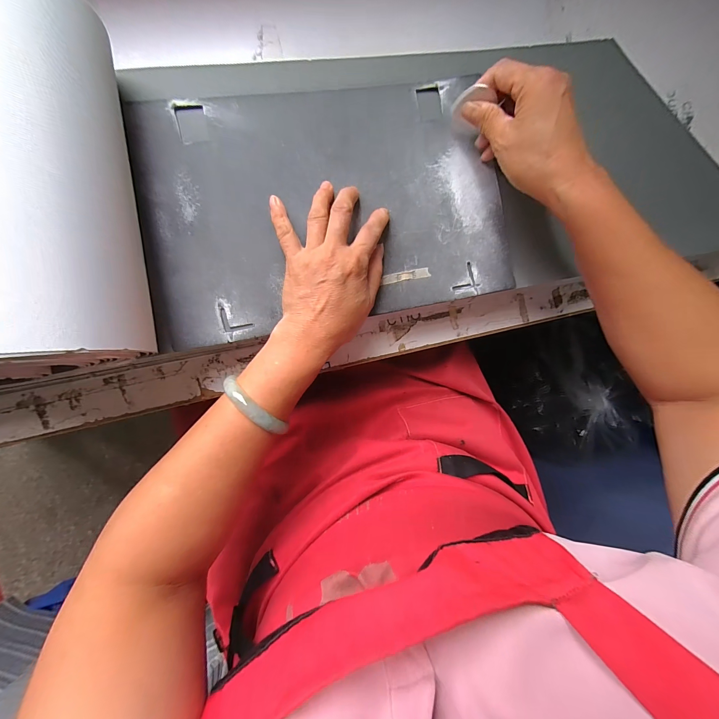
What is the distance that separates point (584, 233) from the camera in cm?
25.4

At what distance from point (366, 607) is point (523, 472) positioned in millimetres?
295

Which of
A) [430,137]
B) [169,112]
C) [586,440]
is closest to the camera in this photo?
[169,112]

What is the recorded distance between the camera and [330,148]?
303 millimetres

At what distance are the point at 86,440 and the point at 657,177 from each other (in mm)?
1486

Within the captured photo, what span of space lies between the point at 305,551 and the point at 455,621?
7.12 inches

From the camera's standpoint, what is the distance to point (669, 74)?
0.405m

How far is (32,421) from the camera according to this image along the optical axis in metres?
0.312

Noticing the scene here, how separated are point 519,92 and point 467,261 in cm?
13.9

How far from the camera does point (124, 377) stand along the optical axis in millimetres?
323

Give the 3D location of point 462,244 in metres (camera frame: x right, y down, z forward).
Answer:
(0.110, -0.123, 0.326)

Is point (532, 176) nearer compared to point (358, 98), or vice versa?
point (532, 176)

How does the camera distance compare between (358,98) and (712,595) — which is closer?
(712,595)

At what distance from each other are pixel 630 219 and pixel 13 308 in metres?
0.962

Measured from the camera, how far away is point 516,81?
0.831 ft

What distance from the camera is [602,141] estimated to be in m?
0.403

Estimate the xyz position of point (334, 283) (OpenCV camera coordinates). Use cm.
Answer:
(-2.2, -6.5, 26.2)

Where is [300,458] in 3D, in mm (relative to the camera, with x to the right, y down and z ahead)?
(-74, 123, 381)

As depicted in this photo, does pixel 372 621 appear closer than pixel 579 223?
Yes

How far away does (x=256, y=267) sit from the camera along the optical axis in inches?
11.61

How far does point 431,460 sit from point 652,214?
449 millimetres

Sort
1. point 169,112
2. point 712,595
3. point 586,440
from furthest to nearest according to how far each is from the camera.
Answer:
point 586,440 > point 169,112 > point 712,595

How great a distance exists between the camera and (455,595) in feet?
0.536
